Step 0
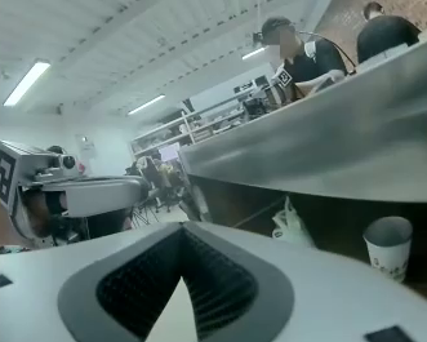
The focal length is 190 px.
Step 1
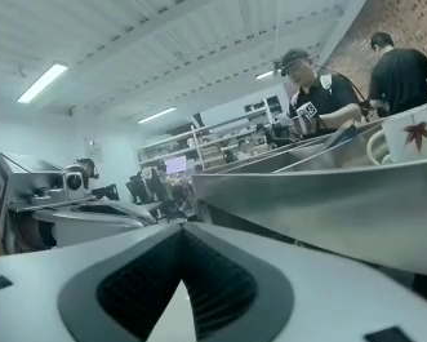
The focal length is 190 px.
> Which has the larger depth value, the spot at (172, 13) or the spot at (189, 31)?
spot at (189, 31)
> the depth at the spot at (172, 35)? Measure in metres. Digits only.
2.08
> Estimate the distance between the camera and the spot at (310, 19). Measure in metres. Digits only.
2.28
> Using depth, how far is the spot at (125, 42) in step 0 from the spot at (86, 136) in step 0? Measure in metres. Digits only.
2.20
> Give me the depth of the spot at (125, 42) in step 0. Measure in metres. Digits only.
2.09
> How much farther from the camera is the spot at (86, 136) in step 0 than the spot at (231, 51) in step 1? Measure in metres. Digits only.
0.64
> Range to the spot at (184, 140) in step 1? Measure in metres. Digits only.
4.07
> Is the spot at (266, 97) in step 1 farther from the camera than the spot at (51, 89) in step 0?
Yes.
